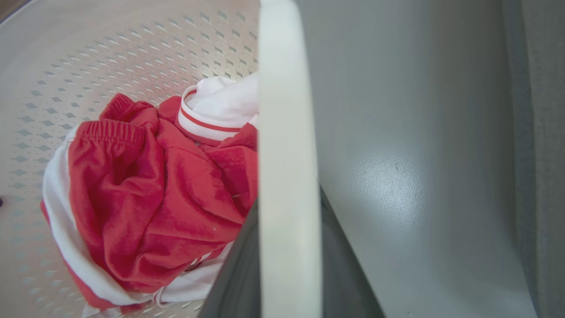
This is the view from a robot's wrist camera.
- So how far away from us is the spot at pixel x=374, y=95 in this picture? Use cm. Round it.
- 17 centimeters, roughly.
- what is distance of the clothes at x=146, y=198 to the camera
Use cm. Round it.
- Depth: 14 centimeters.
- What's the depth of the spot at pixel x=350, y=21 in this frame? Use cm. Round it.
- I'd estimate 18 centimeters.
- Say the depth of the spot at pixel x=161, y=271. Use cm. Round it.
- Estimated at 14 centimeters.
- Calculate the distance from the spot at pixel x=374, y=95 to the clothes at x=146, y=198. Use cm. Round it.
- Close to 18 centimeters.
